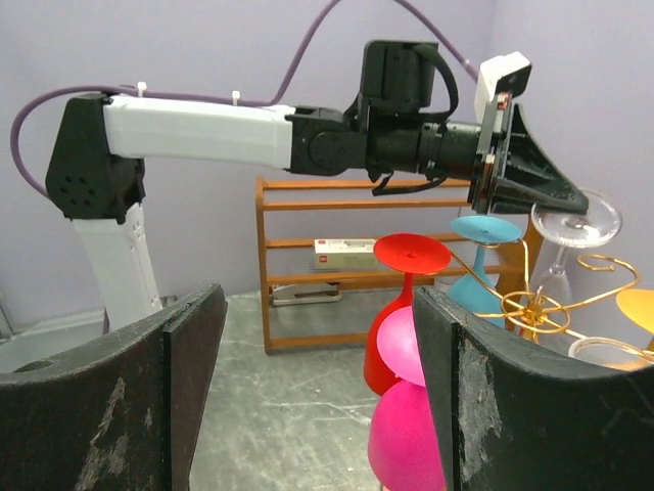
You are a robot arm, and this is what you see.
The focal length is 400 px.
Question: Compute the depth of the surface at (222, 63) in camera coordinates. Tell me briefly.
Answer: Roughly 70.7cm.

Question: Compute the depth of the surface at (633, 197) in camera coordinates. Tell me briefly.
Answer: Roughly 65.0cm.

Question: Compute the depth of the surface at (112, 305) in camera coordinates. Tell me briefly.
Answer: Roughly 46.8cm.

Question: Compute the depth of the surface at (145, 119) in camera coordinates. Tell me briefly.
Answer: Roughly 37.4cm.

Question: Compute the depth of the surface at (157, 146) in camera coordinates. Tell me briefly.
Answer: Roughly 38.8cm.

